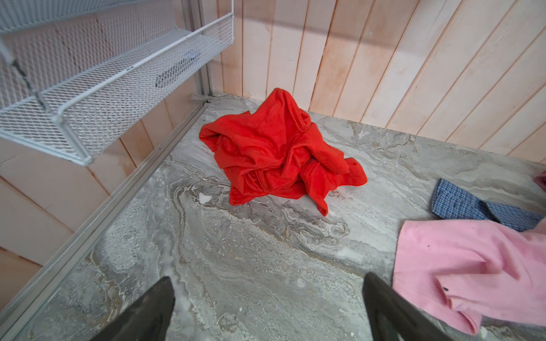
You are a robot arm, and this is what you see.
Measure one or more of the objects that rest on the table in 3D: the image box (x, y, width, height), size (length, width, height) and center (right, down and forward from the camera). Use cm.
1. red cloth: [199, 88, 168, 128], [29.0, 10.6, 12.8], [0.2, -1.9, 28.0] cm

